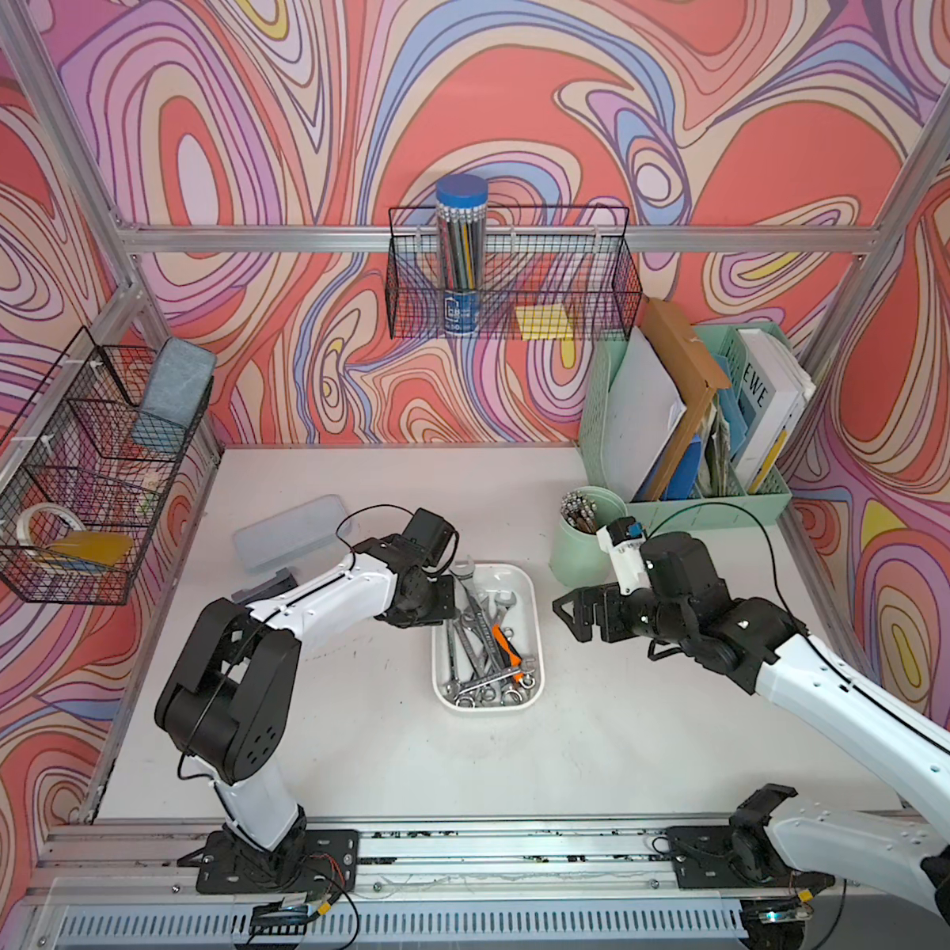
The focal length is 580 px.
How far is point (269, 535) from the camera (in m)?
1.082
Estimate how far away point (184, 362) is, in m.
0.819
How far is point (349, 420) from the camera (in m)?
1.217
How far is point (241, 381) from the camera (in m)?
1.142
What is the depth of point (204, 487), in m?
1.214
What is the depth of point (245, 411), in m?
1.193
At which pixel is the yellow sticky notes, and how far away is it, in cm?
(548, 322), 93.3 cm
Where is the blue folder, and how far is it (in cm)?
(682, 480), 102.0 cm
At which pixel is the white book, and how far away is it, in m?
(783, 385), 0.954 m
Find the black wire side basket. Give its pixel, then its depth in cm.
(90, 469), 81.9 cm
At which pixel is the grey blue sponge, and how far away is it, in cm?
(176, 393), 82.7 cm
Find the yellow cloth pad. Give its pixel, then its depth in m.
(87, 546), 0.681 m
